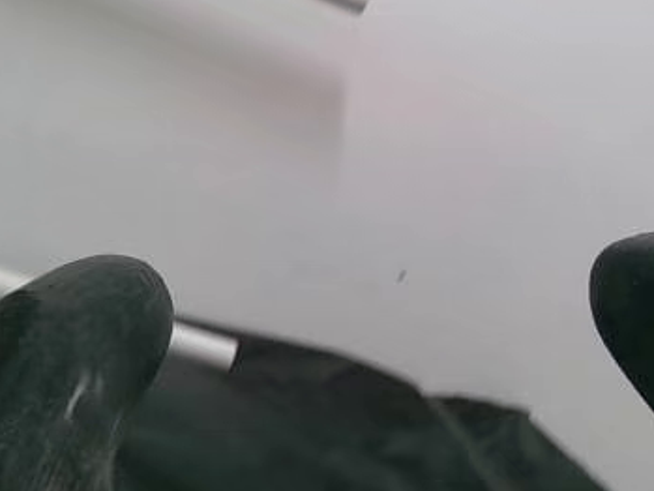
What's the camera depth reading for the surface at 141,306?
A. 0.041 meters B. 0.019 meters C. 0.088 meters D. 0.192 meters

C

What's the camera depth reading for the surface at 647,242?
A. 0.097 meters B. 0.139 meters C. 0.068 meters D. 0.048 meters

A

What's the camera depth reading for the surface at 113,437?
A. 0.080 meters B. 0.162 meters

A

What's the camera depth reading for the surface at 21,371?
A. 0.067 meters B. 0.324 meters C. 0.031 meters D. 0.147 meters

A

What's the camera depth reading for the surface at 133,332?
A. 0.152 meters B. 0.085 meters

B

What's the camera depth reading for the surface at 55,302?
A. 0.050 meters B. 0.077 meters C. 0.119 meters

B

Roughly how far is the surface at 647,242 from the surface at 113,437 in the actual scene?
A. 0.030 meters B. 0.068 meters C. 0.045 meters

B

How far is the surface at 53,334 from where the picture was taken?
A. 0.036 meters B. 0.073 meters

B

